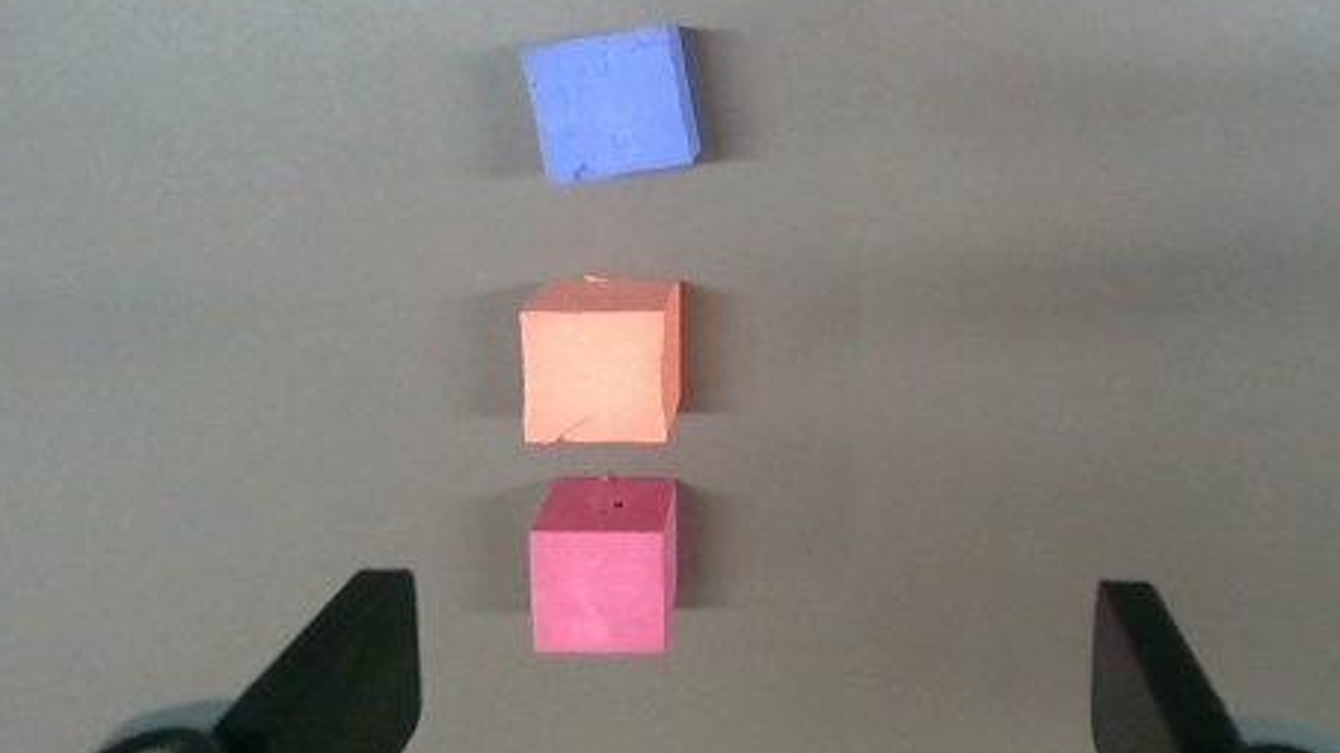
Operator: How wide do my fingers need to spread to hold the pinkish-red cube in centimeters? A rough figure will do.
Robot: around 6 centimeters
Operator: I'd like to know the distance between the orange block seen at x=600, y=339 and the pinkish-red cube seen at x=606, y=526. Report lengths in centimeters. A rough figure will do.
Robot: around 9 centimeters
